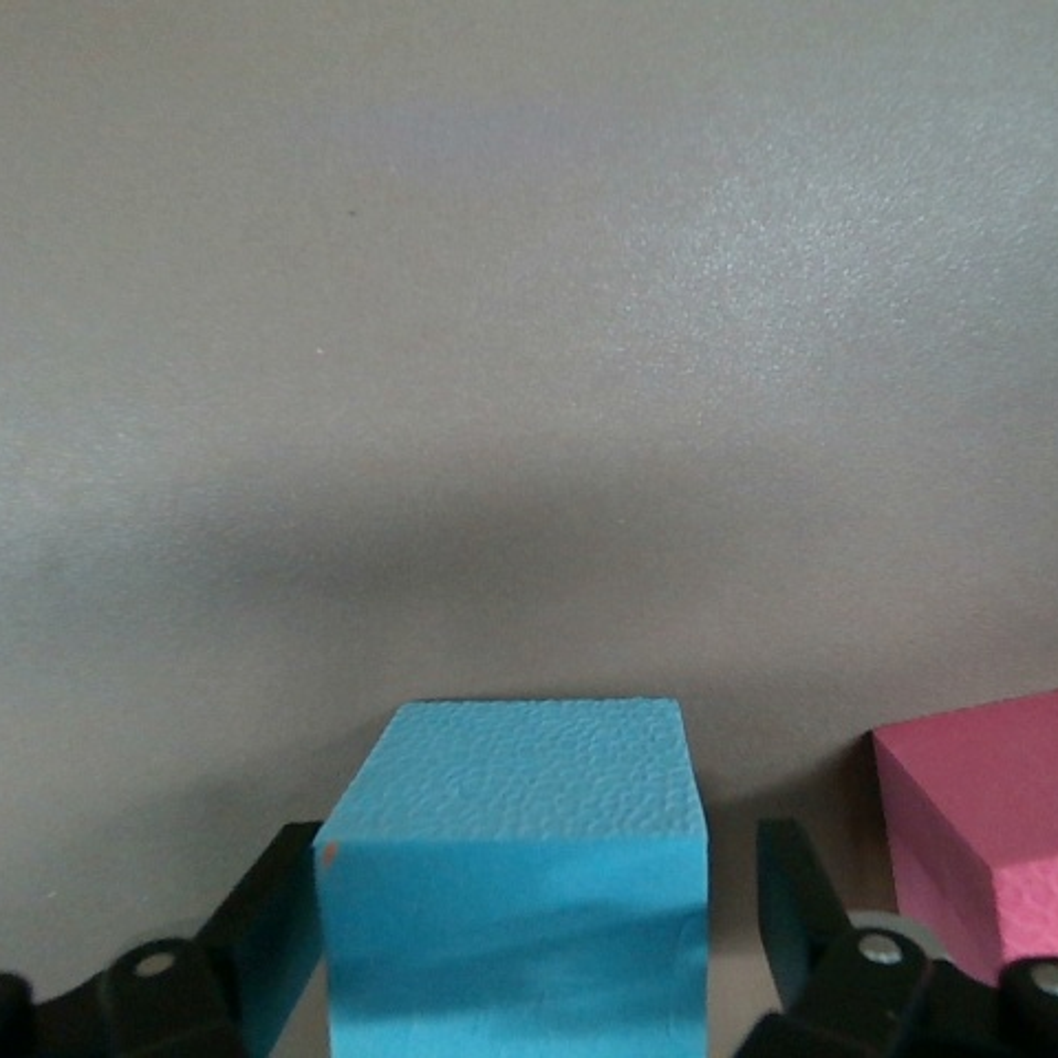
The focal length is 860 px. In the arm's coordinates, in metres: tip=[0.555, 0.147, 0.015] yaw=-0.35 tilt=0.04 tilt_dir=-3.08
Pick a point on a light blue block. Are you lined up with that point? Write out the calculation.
Light blue block: at (512, 871)
Going straight down, the gripper lands at: (544, 843)
Gap right in the picture ≈ -0.001 m
Gap up in the picture ≈ 0.015 m (measured parallel to the ground, though from here the point appears below the landing spot)
Picture right, in the arm's axes = (cos(yaw), sin(yaw)) = (cos(-0.35), sin(-0.35)) = (0.939, -0.343)
Picture up, in the arm's axes = (-sin(yaw), cos(yaw)) = (0.343, 0.939)
Move = gap right × picture right + gap up × picture up = -0.001 × (0.939, -0.343) + 0.015 × (0.343, 0.939) = (0.004, 0.014) m
Target = tip + move = (0.555, 0.147) + (0.004, 0.014) = (0.559, 0.161) m
Length of the move = √(0.004² + 0.014²) = 0.015 m
Lined up (within 0.02 m)? 0.015 < 0.02, so yes
